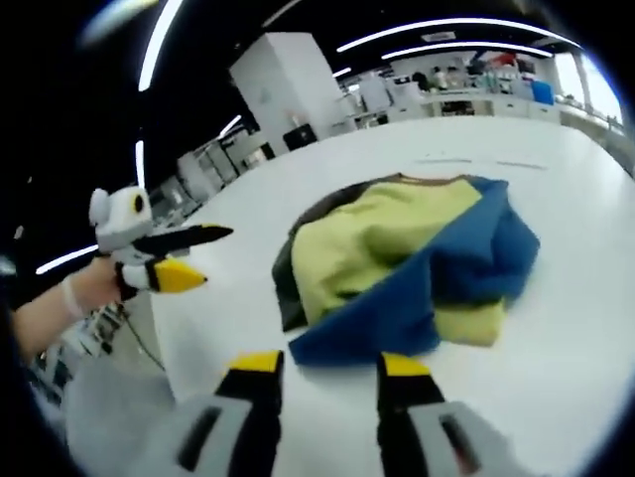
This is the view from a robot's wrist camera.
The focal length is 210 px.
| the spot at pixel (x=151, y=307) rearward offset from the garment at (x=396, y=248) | 28.4 cm |
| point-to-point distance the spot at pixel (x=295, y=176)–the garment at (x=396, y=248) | 59.9 cm |
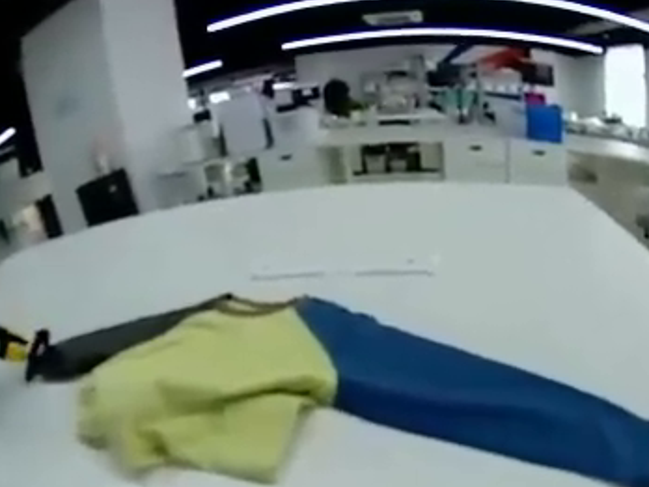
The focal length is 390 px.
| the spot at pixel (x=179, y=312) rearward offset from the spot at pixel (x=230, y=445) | 26.4 cm |
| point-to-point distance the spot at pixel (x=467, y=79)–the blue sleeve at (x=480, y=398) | 605.3 cm |
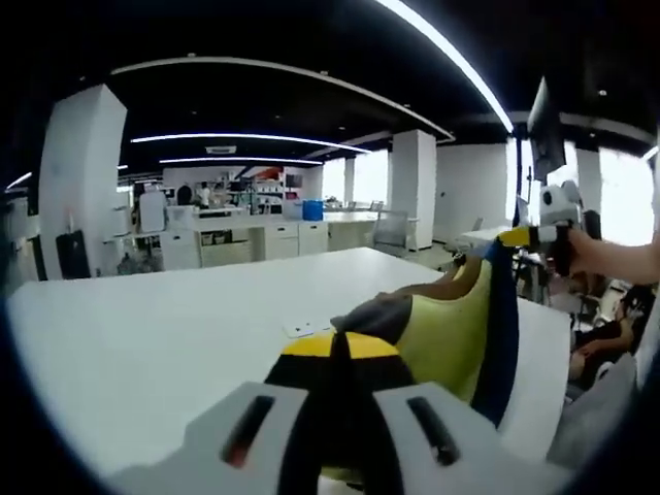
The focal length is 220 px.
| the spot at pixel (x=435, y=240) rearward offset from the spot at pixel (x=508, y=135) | 197.1 cm |
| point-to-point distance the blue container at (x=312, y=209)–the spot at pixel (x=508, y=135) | 462.4 cm |
